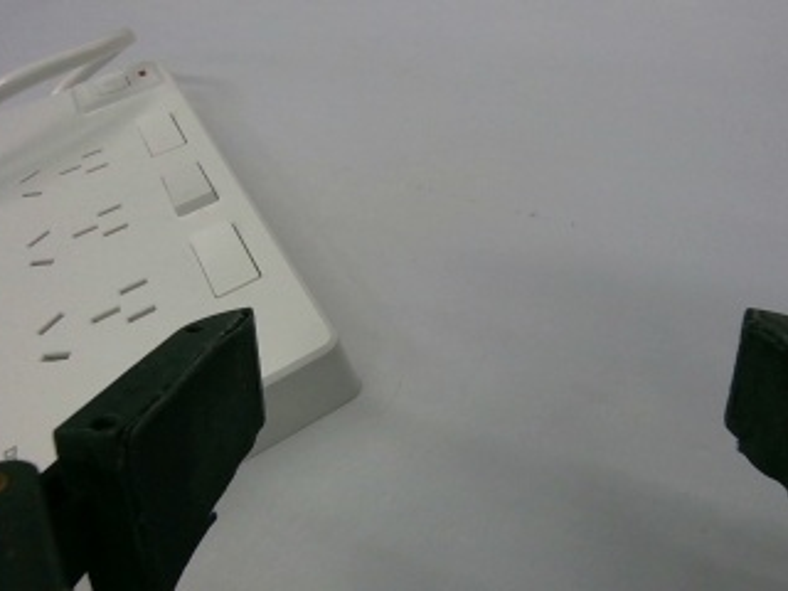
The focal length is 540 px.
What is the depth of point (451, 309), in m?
0.168
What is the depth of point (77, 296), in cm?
15.6
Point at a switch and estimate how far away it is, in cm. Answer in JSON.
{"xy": [217, 247], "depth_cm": 16.2}
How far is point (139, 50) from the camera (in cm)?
32.8
